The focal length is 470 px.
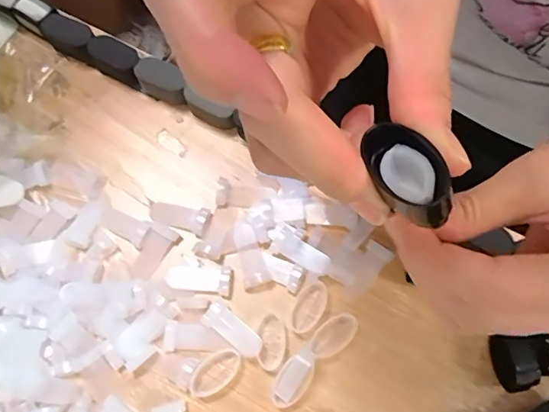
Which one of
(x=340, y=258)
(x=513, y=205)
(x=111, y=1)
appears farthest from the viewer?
(x=111, y=1)

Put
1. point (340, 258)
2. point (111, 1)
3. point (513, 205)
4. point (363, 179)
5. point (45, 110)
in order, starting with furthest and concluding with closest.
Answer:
1. point (111, 1)
2. point (45, 110)
3. point (340, 258)
4. point (513, 205)
5. point (363, 179)

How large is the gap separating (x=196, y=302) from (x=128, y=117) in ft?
0.45

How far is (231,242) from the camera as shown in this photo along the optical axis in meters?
0.29

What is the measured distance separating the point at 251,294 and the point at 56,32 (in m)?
0.23

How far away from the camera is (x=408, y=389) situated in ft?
0.87

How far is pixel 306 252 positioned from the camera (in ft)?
0.93

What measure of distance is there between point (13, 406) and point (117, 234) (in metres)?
0.11

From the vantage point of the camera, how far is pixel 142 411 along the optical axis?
263mm

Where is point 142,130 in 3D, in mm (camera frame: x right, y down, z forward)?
(-90, -51, 324)

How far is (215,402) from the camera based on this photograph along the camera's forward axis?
0.27 meters

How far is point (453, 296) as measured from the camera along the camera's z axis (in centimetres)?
18.5

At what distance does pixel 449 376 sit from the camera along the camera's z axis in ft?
0.88

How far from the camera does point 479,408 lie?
0.26m

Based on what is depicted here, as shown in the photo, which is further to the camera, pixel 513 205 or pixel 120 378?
pixel 120 378

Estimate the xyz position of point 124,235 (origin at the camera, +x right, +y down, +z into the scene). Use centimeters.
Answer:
(-9.4, 1.9, 29.9)

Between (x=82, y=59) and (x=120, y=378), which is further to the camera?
(x=82, y=59)

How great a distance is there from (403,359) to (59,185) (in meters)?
0.24

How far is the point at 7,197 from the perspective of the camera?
297mm

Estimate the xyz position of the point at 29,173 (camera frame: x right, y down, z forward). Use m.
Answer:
(-0.159, -0.021, 0.310)

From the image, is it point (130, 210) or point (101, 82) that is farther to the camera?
point (101, 82)

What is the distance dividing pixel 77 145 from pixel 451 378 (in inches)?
10.98

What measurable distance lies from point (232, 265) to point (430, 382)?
0.14 meters
